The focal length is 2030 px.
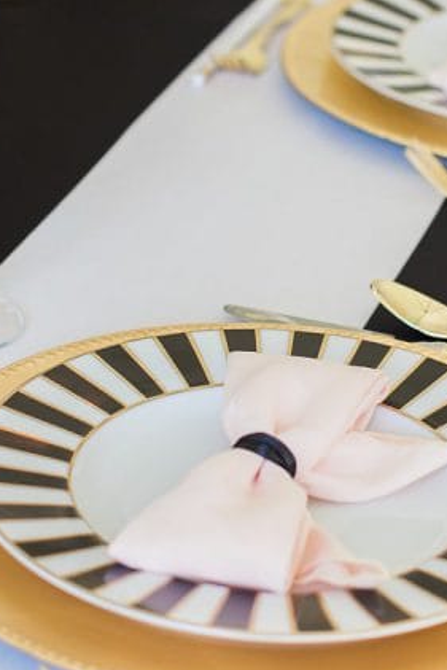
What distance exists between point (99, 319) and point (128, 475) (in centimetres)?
21

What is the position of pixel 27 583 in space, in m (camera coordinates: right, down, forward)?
(-0.08, 0.10, 0.82)

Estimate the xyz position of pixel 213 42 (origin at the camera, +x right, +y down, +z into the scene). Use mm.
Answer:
(-7, -210, 1448)

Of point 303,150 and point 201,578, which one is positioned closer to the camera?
point 201,578

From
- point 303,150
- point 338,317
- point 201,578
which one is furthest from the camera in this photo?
point 303,150

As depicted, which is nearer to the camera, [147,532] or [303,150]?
[147,532]

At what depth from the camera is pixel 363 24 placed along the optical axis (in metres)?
1.37

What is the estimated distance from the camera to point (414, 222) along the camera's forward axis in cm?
119

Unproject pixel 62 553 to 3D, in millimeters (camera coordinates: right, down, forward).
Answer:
(-63, 85, 809)

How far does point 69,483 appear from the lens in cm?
86

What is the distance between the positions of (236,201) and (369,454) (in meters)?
0.37

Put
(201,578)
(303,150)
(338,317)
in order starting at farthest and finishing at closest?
(303,150)
(338,317)
(201,578)

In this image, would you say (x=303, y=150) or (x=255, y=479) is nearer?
(x=255, y=479)

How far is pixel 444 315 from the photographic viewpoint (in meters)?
1.06

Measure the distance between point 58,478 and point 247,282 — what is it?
0.28 meters

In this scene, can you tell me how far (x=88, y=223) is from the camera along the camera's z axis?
46.6 inches

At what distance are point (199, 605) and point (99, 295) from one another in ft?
1.14

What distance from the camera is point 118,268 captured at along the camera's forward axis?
1130mm

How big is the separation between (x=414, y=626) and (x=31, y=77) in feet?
2.33

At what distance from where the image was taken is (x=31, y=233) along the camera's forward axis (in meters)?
1.17

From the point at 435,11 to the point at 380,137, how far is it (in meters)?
0.16

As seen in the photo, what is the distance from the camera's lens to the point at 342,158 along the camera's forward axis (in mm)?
1271

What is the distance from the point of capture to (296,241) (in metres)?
1.17
